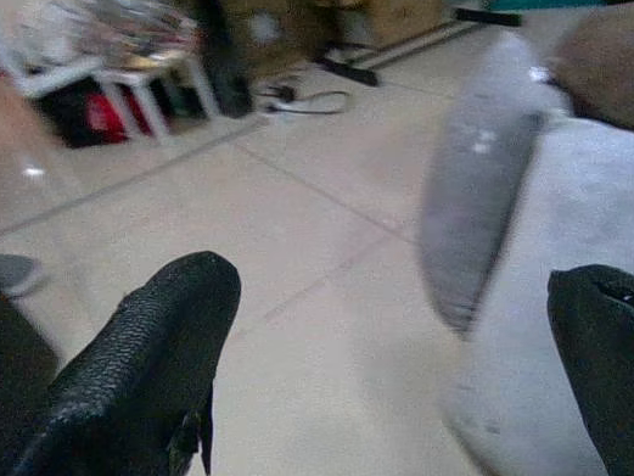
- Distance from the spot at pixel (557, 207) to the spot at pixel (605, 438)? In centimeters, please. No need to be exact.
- 41 cm
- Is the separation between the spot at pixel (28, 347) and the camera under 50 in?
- yes
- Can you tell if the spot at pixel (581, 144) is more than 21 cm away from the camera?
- yes
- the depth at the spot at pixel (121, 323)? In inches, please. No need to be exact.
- 3 in
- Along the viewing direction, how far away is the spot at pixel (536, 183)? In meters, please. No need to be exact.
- 0.48 m
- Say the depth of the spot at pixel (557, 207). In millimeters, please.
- 445 mm
